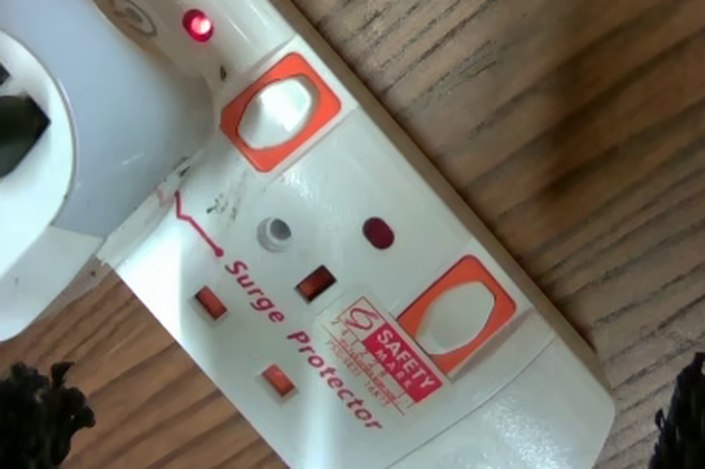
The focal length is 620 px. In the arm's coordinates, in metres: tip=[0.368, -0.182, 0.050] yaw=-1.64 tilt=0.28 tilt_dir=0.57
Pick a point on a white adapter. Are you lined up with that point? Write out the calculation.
White adapter: at (22, 178)
Going straight down, the gripper lands at: (394, 315)
Offset right in the image ~ -0.053 m
Offset up in the image ~ 0.033 m
Image right, in the arm's axes = (cos(yaw), sin(yaw)) = (cos(-1.64), sin(-1.64)) = (-0.069, -0.998)
Image up, in the arm's axes = (-sin(yaw), cos(yaw)) = (0.998, -0.069)
Move = offset right * image right + offset up * image up = -0.053 * (-0.069, -0.998) + 0.033 * (0.998, -0.069) = (0.037, 0.051) m
New position = tip + move = (0.368, -0.182) + (0.037, 0.051) = (0.405, -0.131) m
Distance to move = sqrt(0.037**2 + 0.051**2) = 0.063 m
Lined up (within 0.02 m)? 0.063 >= 0.02, so no
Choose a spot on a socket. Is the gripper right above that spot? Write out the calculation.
Socket: at (336, 293)
Going straight down, the gripper lands at: (394, 315)
Offset right in the image ~ -0.012 m
Offset up in the image ~ 0.003 m
Image right, in the arm's axes = (cos(yaw), sin(yaw)) = (cos(-1.64), sin(-1.64)) = (-0.069, -0.998)
Image up, in the arm's axes = (-sin(yaw), cos(yaw)) = (0.998, -0.069)
Move = offset right * image right + offset up * image up = -0.012 * (-0.069, -0.998) + 0.003 * (0.998, -0.069) = (0.004, 0.012) m
New position = tip + move = (0.368, -0.182) + (0.004, 0.012) = (0.372, -0.170) m
Distance to move = sqrt(0.004**2 + 0.012**2) = 0.013 m
Lined up (within 0.02 m)? 0.013 < 0.02, so yes
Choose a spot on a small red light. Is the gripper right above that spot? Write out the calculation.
Small red light: at (200, 25)
Going straight down, the gripper lands at: (394, 315)
Offset right in the image ~ -0.039 m
Offset up in the image ~ 0.057 m
Image right, in the arm's axes = (cos(yaw), sin(yaw)) = (cos(-1.64), sin(-1.64)) = (-0.069, -0.998)
Image up, in the arm's axes = (-sin(yaw), cos(yaw)) = (0.998, -0.069)
Move = offset right * image right + offset up * image up = -0.039 * (-0.069, -0.998) + 0.057 * (0.998, -0.069) = (0.060, 0.035) m
New position = tip + move = (0.368, -0.182) + (0.060, 0.035) = (0.428, -0.147) m
Distance to move = sqrt(0.060**2 + 0.035**2) = 0.069 m
Lined up (within 0.02 m)? 0.069 >= 0.02, so no
